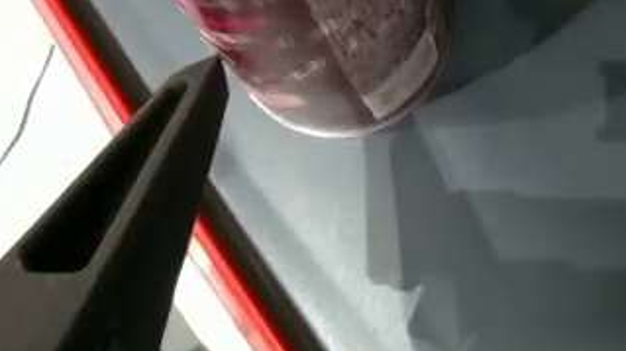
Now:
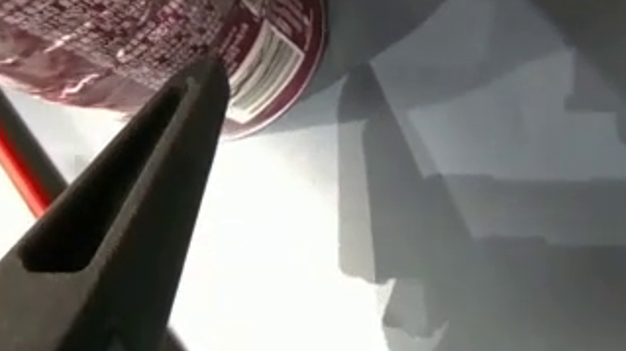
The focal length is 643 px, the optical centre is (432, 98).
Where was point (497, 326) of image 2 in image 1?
[526, 338]
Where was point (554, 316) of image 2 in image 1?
[582, 331]
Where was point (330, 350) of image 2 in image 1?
out of view
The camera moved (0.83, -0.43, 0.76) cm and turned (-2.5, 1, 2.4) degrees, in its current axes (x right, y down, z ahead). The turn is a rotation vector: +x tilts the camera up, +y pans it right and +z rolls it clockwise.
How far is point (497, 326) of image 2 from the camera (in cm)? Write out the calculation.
In image 1: (526, 338)
Lens distortion: small
Corrected for the turn = (526, 338) rotated by (2.5, -1, -2.4) degrees = (522, 302)
Disparity in x = 522 - 497 = 25 px
Pixels from centre = 522 - 432 = 90 px
Depth = (focal length * move right - pixels from centre * move ahead) / disparity = (643 * 0.83 - 90 * 0.76) / 25 = (533.69 - 68.4) / 25 = 465.29 / 25 = 18.6 cm
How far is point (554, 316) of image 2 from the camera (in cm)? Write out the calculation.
In image 1: (582, 331)
Lens distortion: small
Corrected for the turn = (582, 331) rotated by (2.5, -1, -2.4) degrees = (577, 293)
Disparity in x = 577 - 554 = 23 px
Pixels from centre = 577 - 432 = 145 px
Depth = (focal length * move right - pixels from centre * move ahead) / disparity = (643 * 0.83 - 145 * 0.76) / 23 = (533.69 - 110.2) / 23 = 423.49 / 23 = 18.4 cm
